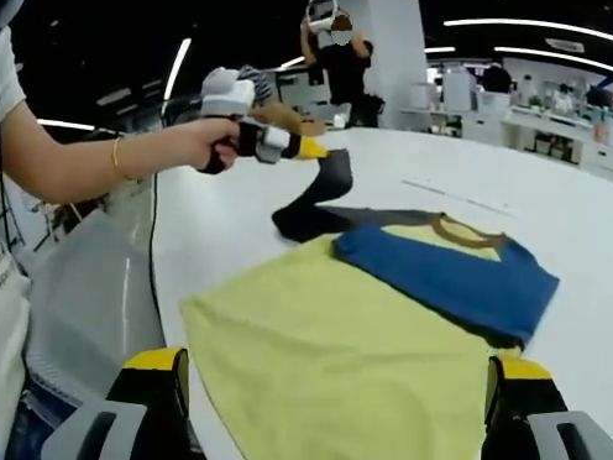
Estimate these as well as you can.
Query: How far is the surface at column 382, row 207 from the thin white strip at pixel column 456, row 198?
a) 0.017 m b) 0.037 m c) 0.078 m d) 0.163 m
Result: d
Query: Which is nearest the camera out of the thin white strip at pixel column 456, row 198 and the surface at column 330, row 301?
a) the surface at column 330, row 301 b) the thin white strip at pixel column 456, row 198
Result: a
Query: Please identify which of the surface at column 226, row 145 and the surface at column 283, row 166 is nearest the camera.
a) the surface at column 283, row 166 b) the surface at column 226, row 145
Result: b
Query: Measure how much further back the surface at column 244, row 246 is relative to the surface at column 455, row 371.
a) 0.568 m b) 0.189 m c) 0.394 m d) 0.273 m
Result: d
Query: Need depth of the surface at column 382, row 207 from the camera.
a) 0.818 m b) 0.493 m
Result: b
